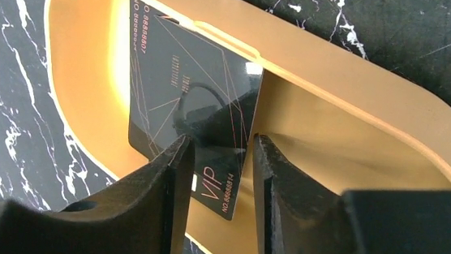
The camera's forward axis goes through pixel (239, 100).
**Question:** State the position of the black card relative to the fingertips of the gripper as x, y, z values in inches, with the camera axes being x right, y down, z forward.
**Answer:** (-0.4, -1.0, -0.3)

